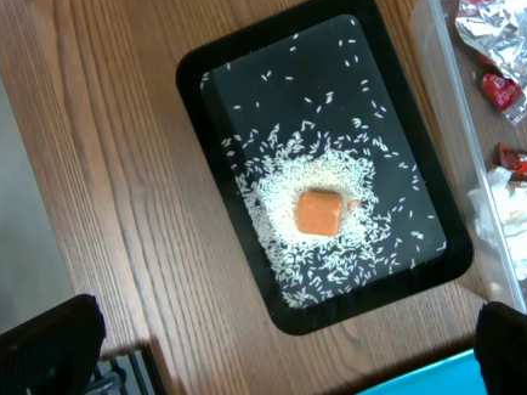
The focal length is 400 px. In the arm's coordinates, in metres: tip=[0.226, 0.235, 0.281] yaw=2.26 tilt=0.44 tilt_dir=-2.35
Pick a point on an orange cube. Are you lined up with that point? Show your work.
Orange cube: pixel (319, 206)
Spot straight below the gripper: (301, 210)
Error right in the image ≈ 0.016 m
Error up in the image ≈ 0.004 m
Image right, in the arm's axes = (cos(yaw), sin(yaw)) = (cos(2.26), sin(2.26)) = (-0.636, 0.772)
Image up, in the arm's axes = (-sin(yaw), cos(yaw)) = (-0.772, -0.636)
Move = error right * image right + error up * image up = 0.016 * (-0.636, 0.772) + 0.004 * (-0.772, -0.636) = (-0.013, 0.010) m
Goal = tip + move = (0.226, 0.235) + (-0.013, 0.010) = (0.213, 0.245) m
Distance to move = sqrt((-0.013)^2 + 0.010^2) = 0.016 m
Lined up (within 0.02 m)? 0.016 < 0.02, so yes
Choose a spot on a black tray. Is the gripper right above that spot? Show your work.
Black tray: pixel (346, 0)
Spot straight below the gripper: (301, 210)
Error right in the image ≈ 0.039 m
Error up in the image ≈ 0.195 m
Image right, in the arm's axes = (cos(yaw), sin(yaw)) = (cos(2.26), sin(2.26)) = (-0.636, 0.772)
Image up, in the arm's axes = (-sin(yaw), cos(yaw)) = (-0.772, -0.636)
Move = error right * image right + error up * image up = 0.039 * (-0.636, 0.772) + 0.195 * (-0.772, -0.636) = (-0.175, -0.094) m
Goal = tip + move = (0.226, 0.235) + (-0.175, -0.094) = (0.051, 0.141) m
Distance to move = sqrt((-0.175)^2 + (-0.094)^2) = 0.199 m
Lined up (within 0.02 m)? 0.199 >= 0.02, so no
